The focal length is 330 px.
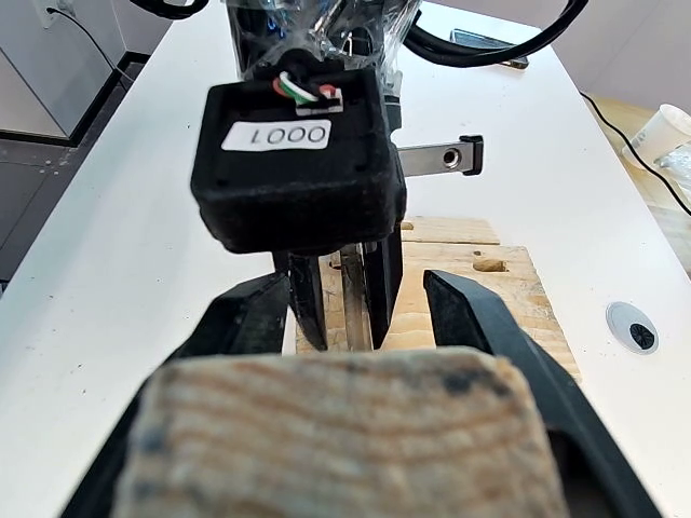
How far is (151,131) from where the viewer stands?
0.361m

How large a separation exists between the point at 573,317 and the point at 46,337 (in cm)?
44.2

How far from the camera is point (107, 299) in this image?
10.14 inches

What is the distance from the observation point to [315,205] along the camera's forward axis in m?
0.075

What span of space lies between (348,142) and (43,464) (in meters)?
0.269

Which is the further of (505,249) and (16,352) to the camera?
(505,249)

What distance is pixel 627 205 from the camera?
424mm

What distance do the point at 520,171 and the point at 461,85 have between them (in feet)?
0.624

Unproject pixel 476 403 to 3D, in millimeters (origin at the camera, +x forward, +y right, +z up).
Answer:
(54, 20, -22)

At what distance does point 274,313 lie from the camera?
92 millimetres

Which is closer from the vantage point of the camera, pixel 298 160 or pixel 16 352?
pixel 298 160

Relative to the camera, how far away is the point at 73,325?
0.243m

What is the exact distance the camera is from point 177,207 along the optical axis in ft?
1.026

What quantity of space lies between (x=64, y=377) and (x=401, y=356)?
271 mm

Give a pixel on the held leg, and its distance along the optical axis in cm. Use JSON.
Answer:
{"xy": [334, 432], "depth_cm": 5.2}

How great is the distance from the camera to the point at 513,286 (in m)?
0.324

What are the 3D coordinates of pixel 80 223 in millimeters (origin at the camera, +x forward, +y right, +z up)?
(288, -238, 42)

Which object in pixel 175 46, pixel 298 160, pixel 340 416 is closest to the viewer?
pixel 340 416
